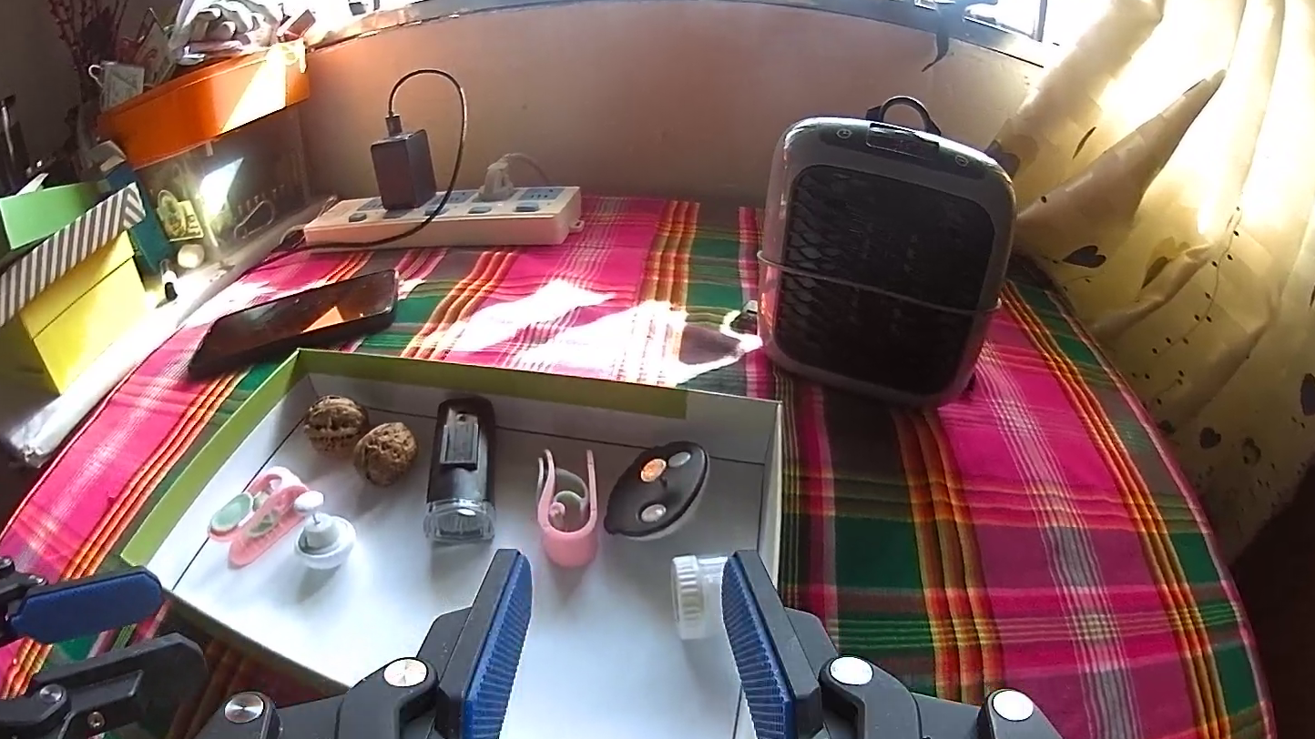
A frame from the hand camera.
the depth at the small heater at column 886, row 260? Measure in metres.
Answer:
about 0.22 metres
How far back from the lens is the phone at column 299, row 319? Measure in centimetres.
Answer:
about 33 centimetres
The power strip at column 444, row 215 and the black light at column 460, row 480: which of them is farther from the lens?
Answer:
the power strip
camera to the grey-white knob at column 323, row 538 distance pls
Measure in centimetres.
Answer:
about 19 centimetres
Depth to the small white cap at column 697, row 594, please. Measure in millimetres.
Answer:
about 162 millimetres
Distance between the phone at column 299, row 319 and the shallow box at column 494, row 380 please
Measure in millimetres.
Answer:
about 194 millimetres
